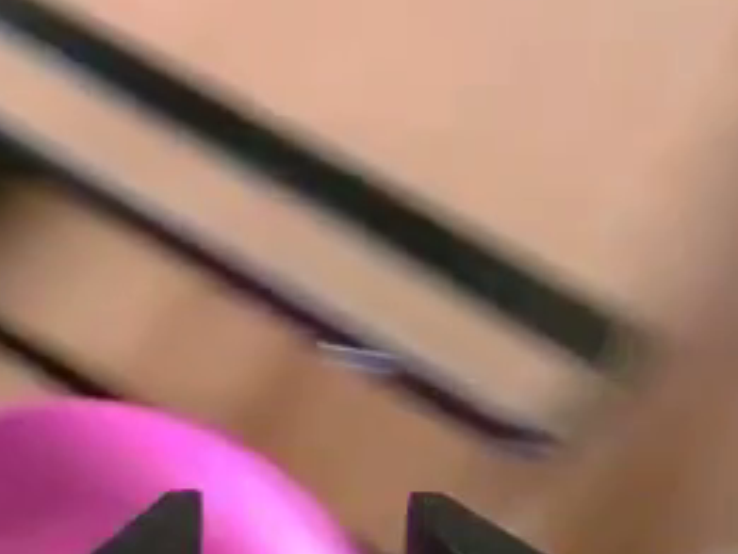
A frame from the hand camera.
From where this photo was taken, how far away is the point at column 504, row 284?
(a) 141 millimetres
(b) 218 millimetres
(a) 141 millimetres
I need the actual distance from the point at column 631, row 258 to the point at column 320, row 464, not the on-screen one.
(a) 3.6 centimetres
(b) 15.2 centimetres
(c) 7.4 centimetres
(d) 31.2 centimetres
(b) 15.2 centimetres
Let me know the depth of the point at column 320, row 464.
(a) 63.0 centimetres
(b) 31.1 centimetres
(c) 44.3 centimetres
(b) 31.1 centimetres
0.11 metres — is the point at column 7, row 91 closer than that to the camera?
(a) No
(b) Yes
(a) No
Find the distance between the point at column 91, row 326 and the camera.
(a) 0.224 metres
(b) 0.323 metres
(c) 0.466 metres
(b) 0.323 metres
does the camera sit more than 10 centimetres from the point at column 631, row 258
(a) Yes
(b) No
(a) Yes
